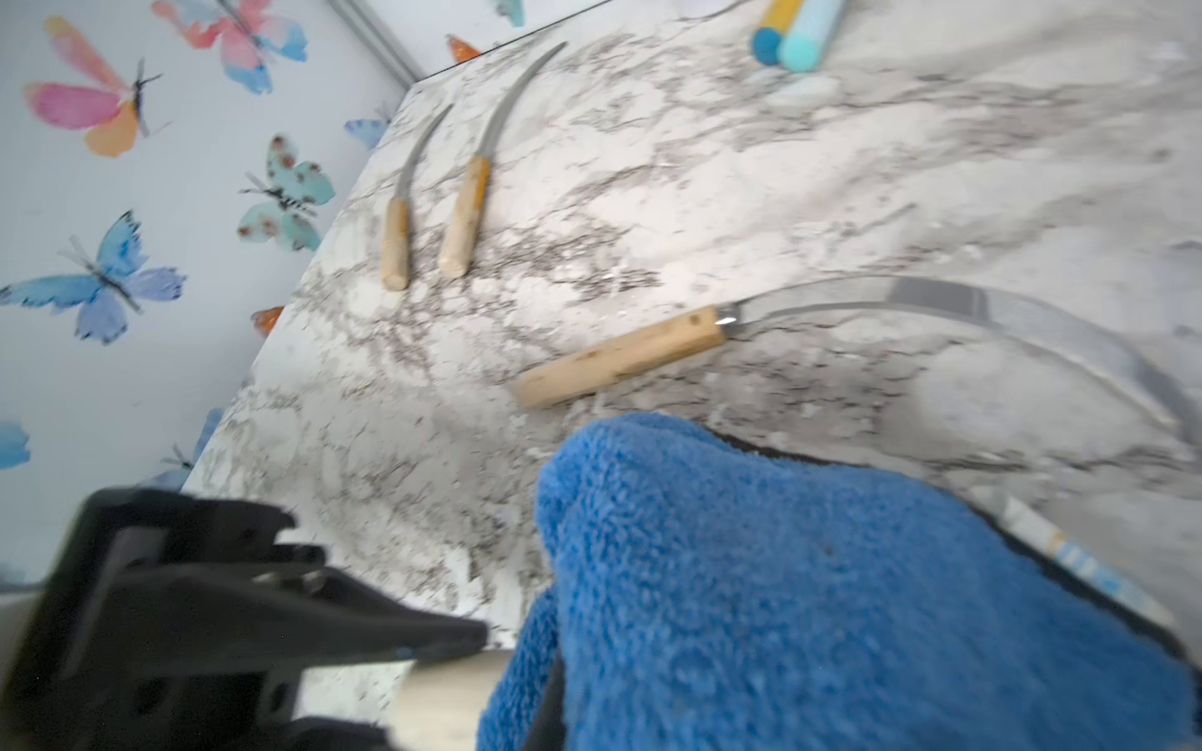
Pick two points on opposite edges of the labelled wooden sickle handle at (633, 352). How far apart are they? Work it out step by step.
Real span ≈ 12.4 cm
Endpoints: (517, 397), (716, 322)
Span in pixels = sqrt((716 - 517)^2 + (397 - 322)^2) = 213 px
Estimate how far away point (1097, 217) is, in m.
0.17
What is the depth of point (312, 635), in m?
0.10
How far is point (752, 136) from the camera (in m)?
0.28
